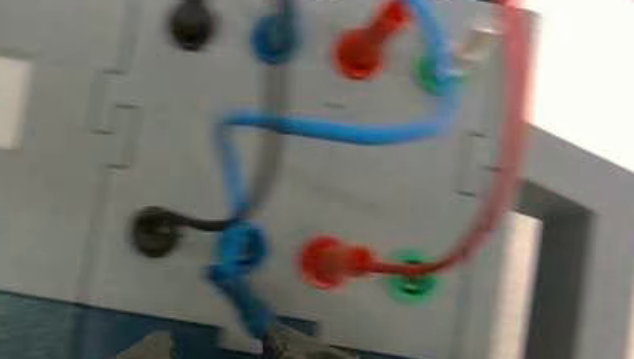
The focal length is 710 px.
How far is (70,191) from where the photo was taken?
7.08 inches

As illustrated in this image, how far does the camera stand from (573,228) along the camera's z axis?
0.21 meters

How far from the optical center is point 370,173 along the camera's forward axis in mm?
197

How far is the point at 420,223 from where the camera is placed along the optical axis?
0.20 m

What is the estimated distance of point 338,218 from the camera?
0.636ft

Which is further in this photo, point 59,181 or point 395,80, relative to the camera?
point 395,80

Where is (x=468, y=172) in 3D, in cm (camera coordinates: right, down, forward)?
(3.9, -0.2, 20.2)

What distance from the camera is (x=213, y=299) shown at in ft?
0.60

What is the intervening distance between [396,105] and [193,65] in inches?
2.20

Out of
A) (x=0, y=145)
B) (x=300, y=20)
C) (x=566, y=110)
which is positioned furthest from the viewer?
(x=566, y=110)

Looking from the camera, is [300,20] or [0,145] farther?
[300,20]

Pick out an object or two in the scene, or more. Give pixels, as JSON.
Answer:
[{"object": "blue wire", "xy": [345, 130]}]

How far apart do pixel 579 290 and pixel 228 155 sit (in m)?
0.10

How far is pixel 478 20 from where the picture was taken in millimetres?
208

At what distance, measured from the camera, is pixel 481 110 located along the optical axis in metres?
0.20

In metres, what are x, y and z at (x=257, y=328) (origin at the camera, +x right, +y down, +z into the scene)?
(-0.016, 0.039, 0.185)

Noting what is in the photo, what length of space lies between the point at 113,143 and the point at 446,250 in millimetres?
94
